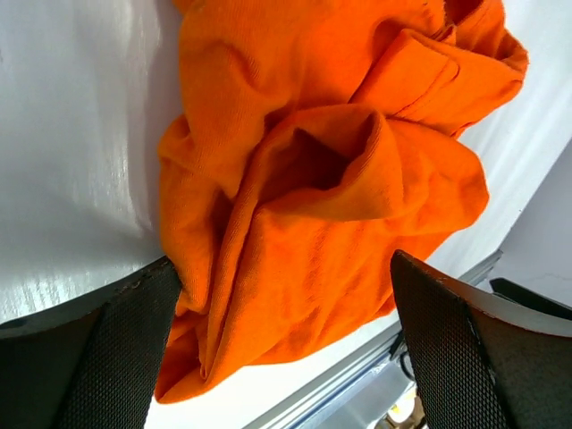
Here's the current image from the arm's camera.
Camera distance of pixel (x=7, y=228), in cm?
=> Roughly 10.0 centimeters.
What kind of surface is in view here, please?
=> It is a smooth, white surface like a tabletop.
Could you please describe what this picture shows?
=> A crumpled piece of bright orange fabric lies on a white surface, with two dark gripper fingers at the lower edge of the view.
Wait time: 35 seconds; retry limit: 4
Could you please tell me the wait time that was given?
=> 35 seconds
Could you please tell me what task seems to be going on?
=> Handling or folding fabric
